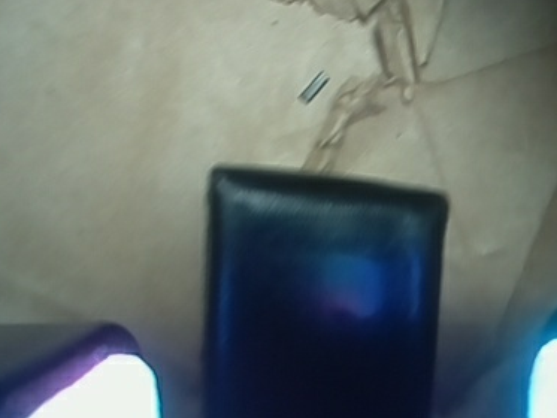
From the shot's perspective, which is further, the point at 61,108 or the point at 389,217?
the point at 61,108

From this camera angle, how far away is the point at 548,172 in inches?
4.40

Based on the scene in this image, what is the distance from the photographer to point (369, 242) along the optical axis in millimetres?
85

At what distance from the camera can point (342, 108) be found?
0.111 m

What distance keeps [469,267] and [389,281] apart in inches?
1.50

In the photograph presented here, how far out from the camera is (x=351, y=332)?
8.6 cm

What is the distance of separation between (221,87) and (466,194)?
62mm

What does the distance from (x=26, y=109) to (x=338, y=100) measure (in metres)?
0.069

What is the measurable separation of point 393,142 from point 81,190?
71 millimetres

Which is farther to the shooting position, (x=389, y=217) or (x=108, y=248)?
(x=108, y=248)

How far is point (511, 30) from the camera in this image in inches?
4.27

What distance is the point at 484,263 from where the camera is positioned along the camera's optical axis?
11.4 centimetres

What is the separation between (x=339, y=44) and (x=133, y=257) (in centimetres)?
6.7

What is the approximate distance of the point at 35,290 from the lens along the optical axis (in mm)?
113

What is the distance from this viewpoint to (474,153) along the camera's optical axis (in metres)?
0.112

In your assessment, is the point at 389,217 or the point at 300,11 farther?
the point at 300,11

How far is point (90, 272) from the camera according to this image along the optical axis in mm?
113

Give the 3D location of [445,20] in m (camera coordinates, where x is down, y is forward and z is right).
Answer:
(-0.043, 0.108, 0.038)

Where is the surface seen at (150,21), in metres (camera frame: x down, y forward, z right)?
(-0.042, 0.109, -0.029)

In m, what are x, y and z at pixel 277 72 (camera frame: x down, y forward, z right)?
(-0.031, 0.110, -0.001)
